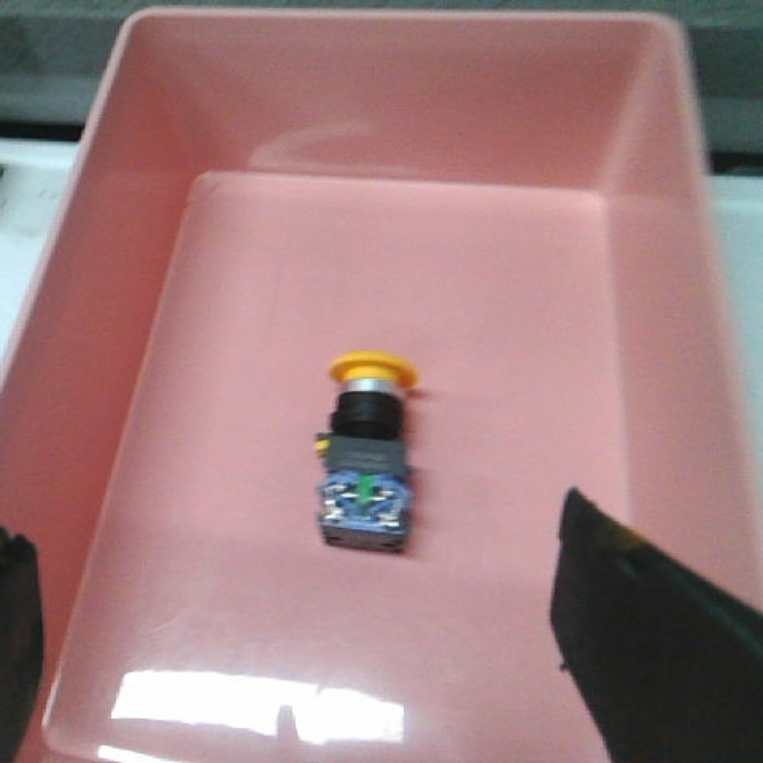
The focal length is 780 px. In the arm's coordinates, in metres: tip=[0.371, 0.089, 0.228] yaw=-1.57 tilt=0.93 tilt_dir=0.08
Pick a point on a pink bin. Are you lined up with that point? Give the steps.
Pink bin: pixel (464, 194)
Where the gripper would land if lowered vertically: (357, 745)
Error right in the image ≈ 0.074 m
Error up in the image ≈ 0.259 m
Image right, in the arm's axes = (cos(yaw), sin(yaw)) = (cos(-1.57), sin(-1.57)) = (0.001, -1.000)
Image up, in the arm's axes = (-sin(yaw), cos(yaw)) = (1.000, 0.001)
Move = error right * image right + error up * image up = 0.074 * (0.001, -1.000) + 0.259 * (1.000, 0.001) = (0.259, -0.074) m
New position = tip + move = (0.371, 0.089) + (0.259, -0.074) = (0.630, 0.015) m
Distance to move = sqrt(0.259^2 + (-0.074)^2) = 0.269 m
Lined up (within 0.02 m)? 0.269 >= 0.02, so no
